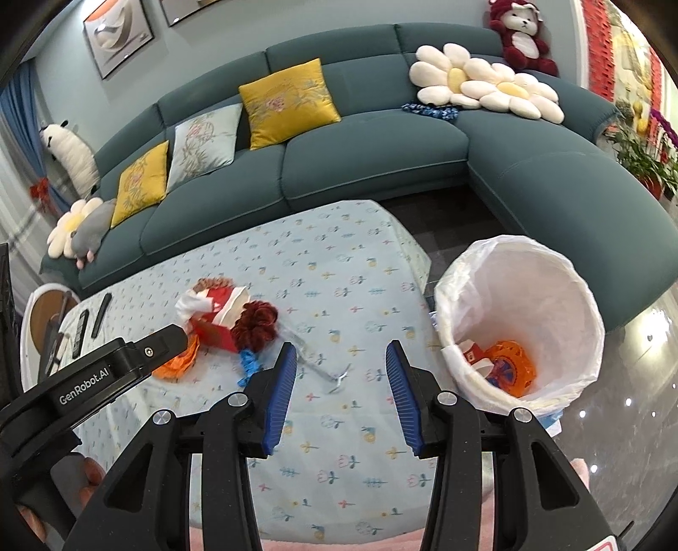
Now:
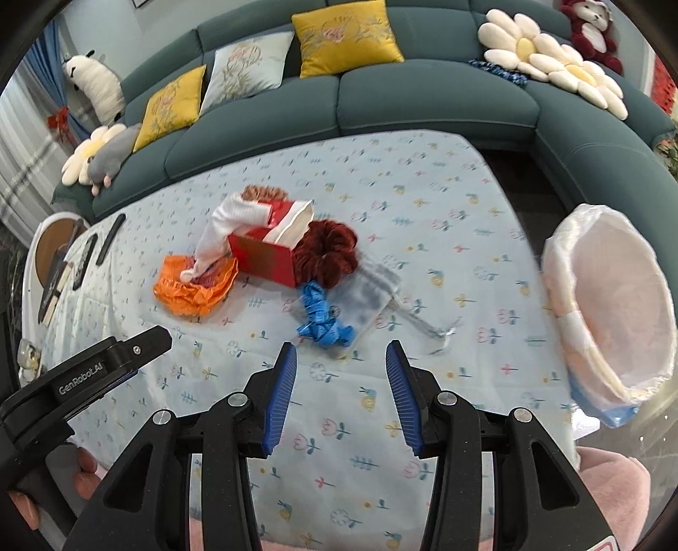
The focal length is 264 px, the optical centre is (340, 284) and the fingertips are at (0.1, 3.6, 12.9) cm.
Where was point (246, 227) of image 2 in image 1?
[199, 313]
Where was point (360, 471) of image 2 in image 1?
[287, 478]
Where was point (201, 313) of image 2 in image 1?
[177, 376]
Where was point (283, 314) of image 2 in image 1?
[232, 373]
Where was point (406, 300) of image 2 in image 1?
[311, 356]
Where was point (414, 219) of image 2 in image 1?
[321, 290]
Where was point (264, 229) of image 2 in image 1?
[212, 314]
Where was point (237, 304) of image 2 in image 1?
[202, 367]
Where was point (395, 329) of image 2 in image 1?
[304, 377]
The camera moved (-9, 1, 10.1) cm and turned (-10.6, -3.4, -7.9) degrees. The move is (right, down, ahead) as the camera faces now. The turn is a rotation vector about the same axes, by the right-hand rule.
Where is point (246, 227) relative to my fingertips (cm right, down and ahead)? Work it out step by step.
In image 1: (199, 313)
Lens distortion: too large to triangulate
Estimated depth ~ 26.9 cm
Right of the camera ~ -10.2 cm
Down from the camera ~ -6.2 cm
Offset = (right, down, depth) - fingertips = (-10.2, -6.2, 26.9) - (0.1, 3.6, 12.9) = (-10.3, -9.8, 14.0) cm
Would closing now pinch that exact spot? no
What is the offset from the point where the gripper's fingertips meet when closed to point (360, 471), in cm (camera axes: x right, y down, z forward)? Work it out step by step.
In image 1: (287, 478)
Lens distortion: too large to triangulate
Estimated depth ~ 18.2 cm
Right of the camera ~ 1.7 cm
Down from the camera ~ 15.8 cm
Offset = (right, down, depth) - fingertips = (1.7, 15.8, 18.2) - (0.1, 3.6, 12.9) = (1.6, 12.2, 5.3) cm
Would closing now pinch that exact spot? no
